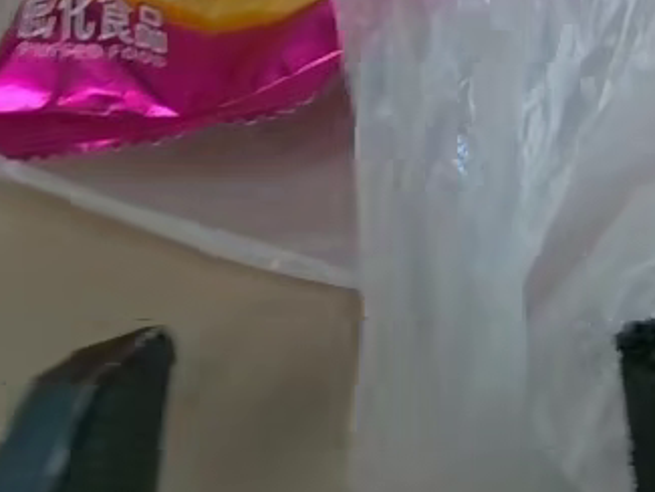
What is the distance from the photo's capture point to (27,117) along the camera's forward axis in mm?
133

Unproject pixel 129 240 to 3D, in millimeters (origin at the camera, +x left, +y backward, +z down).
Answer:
(36, -144, -1)

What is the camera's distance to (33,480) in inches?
2.50

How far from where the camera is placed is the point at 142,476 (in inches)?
3.38

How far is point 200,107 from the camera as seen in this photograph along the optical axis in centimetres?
13.4

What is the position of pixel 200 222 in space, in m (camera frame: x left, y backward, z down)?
(0.023, -0.146, -0.004)

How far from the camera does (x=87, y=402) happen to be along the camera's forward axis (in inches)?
2.87

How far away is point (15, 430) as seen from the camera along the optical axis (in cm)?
6.9

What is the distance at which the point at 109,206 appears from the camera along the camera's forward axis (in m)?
0.15

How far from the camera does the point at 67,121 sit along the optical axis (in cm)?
13.4

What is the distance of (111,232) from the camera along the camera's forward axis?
146mm

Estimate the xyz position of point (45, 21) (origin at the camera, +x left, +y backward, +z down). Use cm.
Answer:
(4.9, -13.9, -3.9)
